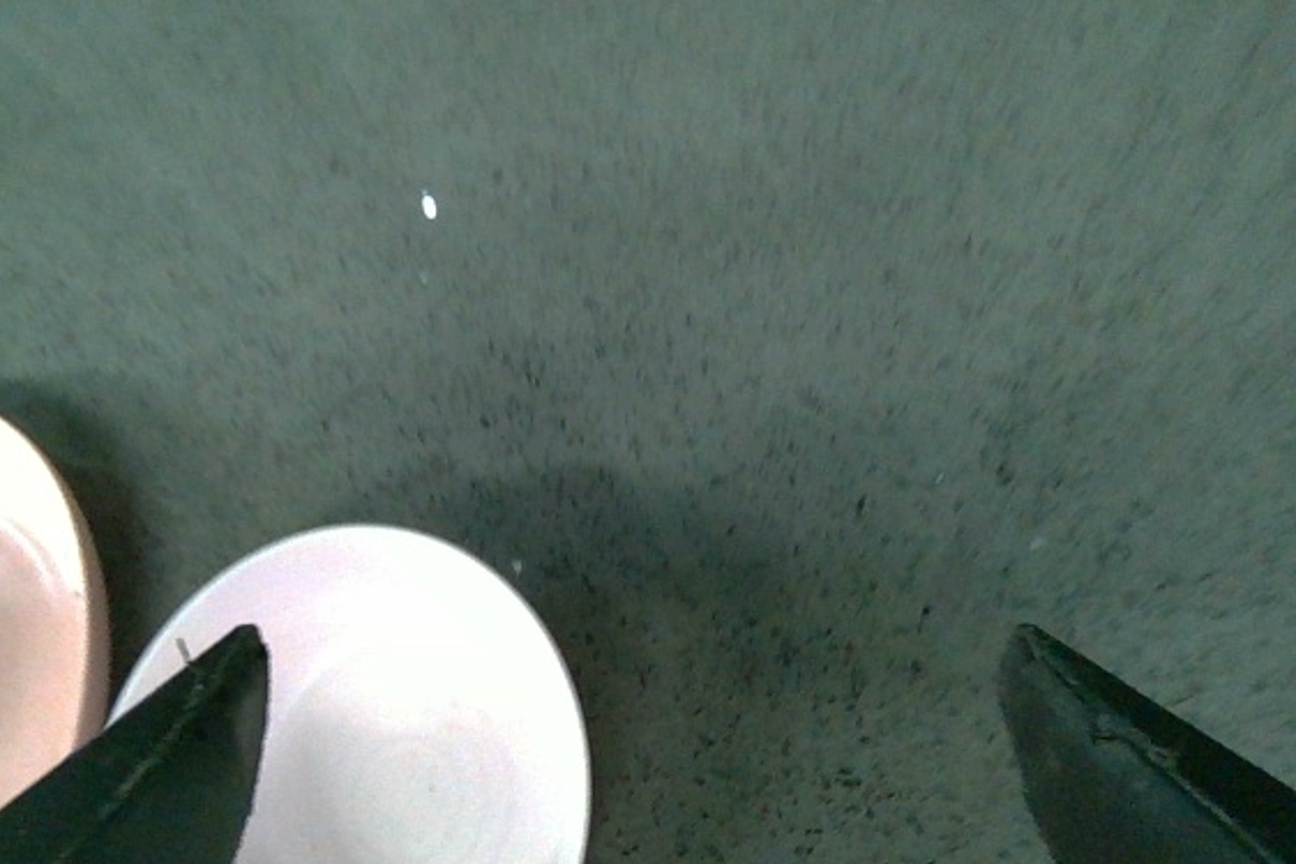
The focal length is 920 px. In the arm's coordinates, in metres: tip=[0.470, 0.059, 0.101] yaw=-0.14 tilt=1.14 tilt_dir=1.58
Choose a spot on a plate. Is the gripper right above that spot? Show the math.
Plate: at (411, 851)
Going straight down, the gripper lands at: (765, 860)
Gap right in the picture: about -0.085 m
Gap up in the picture: about 0.004 m
Picture right, in the arm's axes = (cos(yaw), sin(yaw)) = (cos(-0.14), sin(-0.14)) = (0.990, -0.140)
Picture up, in the arm's axes = (-sin(yaw), cos(yaw)) = (0.140, 0.990)
Move = gap right * picture right + gap up * picture up = -0.085 * (0.990, -0.140) + 0.004 * (0.140, 0.990) = (-0.084, 0.016) m
New position = tip + move = (0.470, 0.059) + (-0.084, 0.016) = (0.386, 0.075) m
Distance to move = sqrt((-0.084)^2 + 0.016^2) = 0.086 m
Lined up (within 0.02 m)? 0.086 >= 0.02, so no
